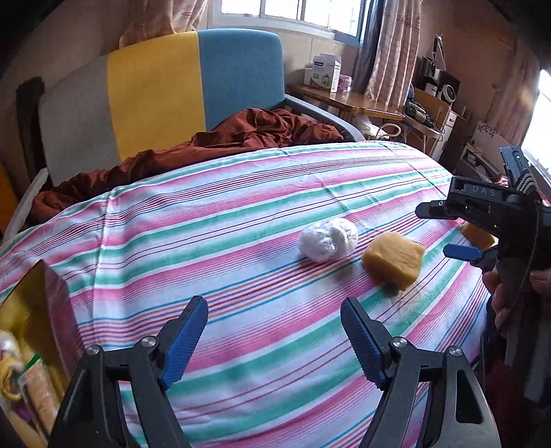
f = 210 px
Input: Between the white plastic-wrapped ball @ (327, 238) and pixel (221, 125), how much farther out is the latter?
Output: 0.270 m
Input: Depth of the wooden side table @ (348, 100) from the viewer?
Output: 0.852 m
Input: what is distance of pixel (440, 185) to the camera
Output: 0.422 m
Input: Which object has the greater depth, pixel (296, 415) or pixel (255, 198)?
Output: Pixel (255, 198)
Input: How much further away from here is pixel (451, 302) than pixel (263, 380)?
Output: 0.054 m
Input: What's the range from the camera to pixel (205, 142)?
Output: 0.487 m
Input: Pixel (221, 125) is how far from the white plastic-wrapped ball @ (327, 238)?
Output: 0.452 m
